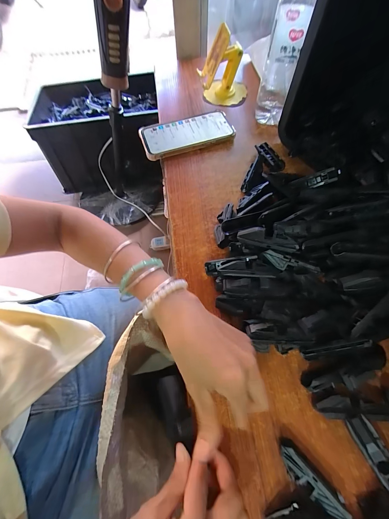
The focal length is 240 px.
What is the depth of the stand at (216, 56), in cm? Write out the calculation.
Edges: (223, 22), (231, 106)
Real span across the line of sight ≈ 16.5 cm
Span in the image = sqrt((231 - 223)^2 + (106 - 22)^2) = 84 px
Distance = focal length * real span / span in the image = 240 * 16.5 / 84 = 47.1 cm
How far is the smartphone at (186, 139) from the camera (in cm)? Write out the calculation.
Edges: (143, 146), (229, 122)
Real span across the line of sight ≈ 16.5 cm
Span in the image = sqrt((229 - 143)^2 + (146 - 122)^2) = 89 px
Distance = focal length * real span / span in the image = 240 * 16.5 / 89 = 44.5 cm
